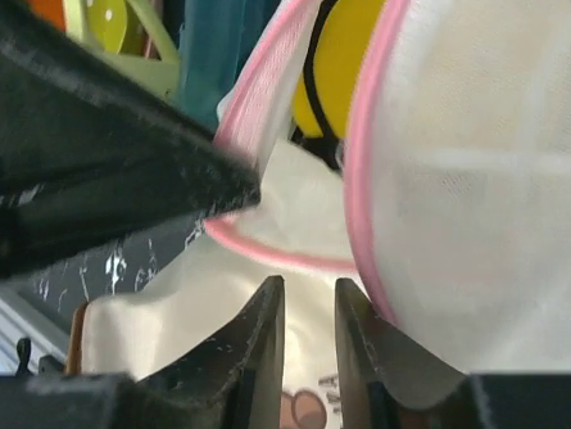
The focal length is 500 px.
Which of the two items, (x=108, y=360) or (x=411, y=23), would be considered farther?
(x=108, y=360)

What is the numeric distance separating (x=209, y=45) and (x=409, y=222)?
0.533 ft

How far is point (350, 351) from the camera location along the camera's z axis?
9.4 cm

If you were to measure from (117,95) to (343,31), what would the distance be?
0.162 metres

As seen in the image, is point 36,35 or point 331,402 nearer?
point 36,35

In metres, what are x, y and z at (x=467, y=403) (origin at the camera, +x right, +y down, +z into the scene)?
(0.012, 0.013, 0.033)

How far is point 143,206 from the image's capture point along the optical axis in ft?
0.491

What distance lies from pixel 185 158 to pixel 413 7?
0.075 metres

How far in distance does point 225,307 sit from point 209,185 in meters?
0.102

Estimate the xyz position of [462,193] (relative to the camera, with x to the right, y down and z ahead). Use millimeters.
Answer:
(46, -5, 127)

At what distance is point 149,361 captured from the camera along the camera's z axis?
215mm

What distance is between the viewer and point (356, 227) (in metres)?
0.115

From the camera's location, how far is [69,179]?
13.7cm

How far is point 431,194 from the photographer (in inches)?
4.80

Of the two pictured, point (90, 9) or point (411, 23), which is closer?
point (411, 23)

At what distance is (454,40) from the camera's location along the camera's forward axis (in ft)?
0.378

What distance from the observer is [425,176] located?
0.120m
